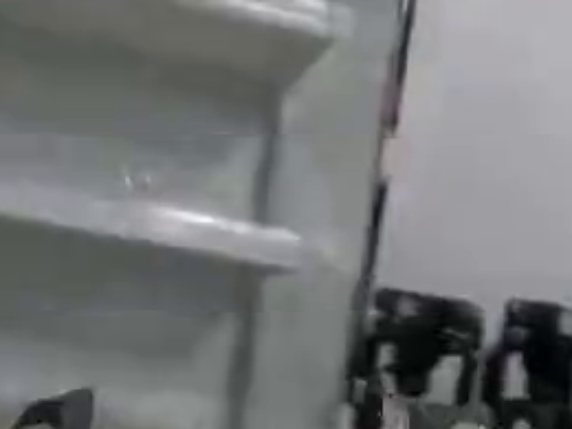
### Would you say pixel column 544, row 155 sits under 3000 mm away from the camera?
yep

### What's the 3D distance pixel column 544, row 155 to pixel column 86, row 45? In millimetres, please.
Around 1170 mm.

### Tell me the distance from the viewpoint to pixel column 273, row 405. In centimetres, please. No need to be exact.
116 cm.

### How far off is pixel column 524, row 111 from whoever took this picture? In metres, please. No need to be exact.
Looks like 1.89 m.

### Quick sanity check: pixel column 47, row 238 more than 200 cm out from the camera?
nope

